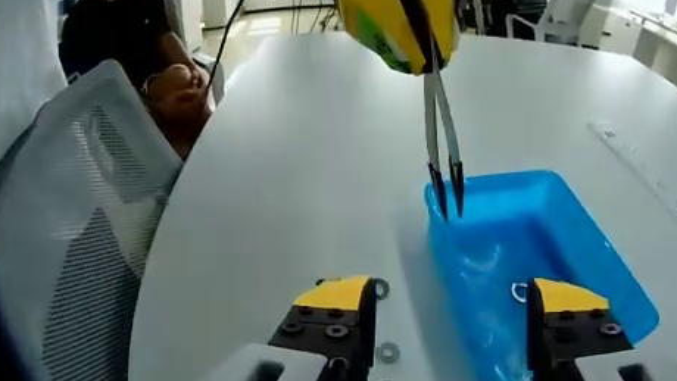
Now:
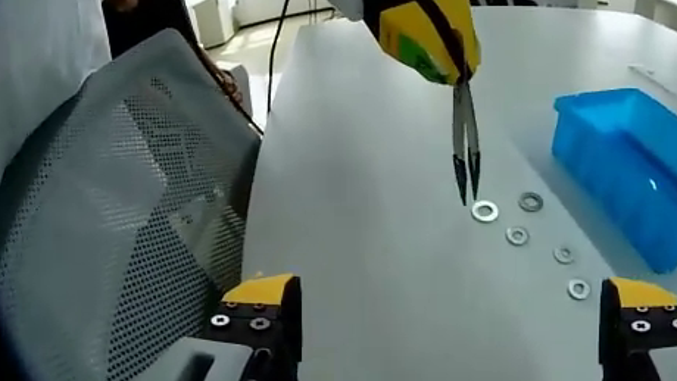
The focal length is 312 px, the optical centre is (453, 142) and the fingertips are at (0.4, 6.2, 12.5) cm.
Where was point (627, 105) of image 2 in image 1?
[539, 190]
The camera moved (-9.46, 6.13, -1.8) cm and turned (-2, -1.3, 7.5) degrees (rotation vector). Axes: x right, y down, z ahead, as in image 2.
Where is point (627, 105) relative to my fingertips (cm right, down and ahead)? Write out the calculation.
Same point in image 1: (539, 190)
Lens distortion: too large to triangulate
Estimated depth ≈ 29.1 cm
Right of the camera ≈ 18.4 cm
Down from the camera ≈ -3.9 cm
Offset = (right, down, depth) − fingertips = (18.4, -3.9, 29.1) − (0.4, 6.2, 12.5) = (18.0, -10.1, 16.6) cm
Between the fingers? no
